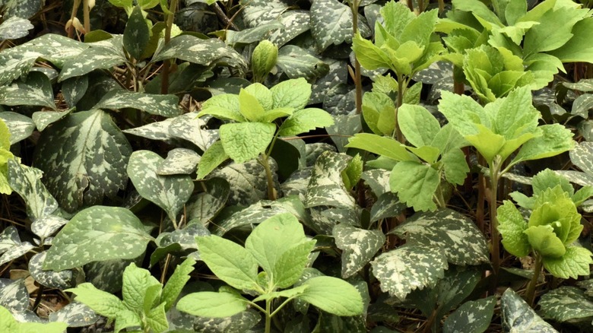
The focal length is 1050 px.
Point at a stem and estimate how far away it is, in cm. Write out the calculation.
Position in the image: (534, 281)
Endpoints: (529, 305), (539, 255)
Apparent size = √((539 - 529)² + (305 - 255)²) = 51 px
Actual size ≈ 3.7 cm
Distance from the camera = focal length × actual size / apparent size = 1050 × 3.7 / 51 = 76.2 cm
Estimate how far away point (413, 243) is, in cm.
77.2
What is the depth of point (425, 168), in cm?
74.9
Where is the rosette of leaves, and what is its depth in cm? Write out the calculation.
Position in the image: (258, 122)
Endpoints: (198, 165), (310, 95)
Apparent size = √((310 - 198)² + (165 - 95)²) = 132 px
Actual size ≈ 10.0 cm
Distance from the camera = focal length × actual size / apparent size = 1050 × 10.0 / 132 = 79.5 cm
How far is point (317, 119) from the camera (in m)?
0.80
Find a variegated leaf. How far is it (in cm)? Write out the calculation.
Position in the image: (97, 238)
Endpoints: (47, 252), (144, 225)
Apparent size = √((144 - 47)² + (252 - 225)²) = 101 px
Actual size ≈ 7.4 cm
Distance from the camera = focal length × actual size / apparent size = 1050 × 7.4 / 101 = 76.9 cm
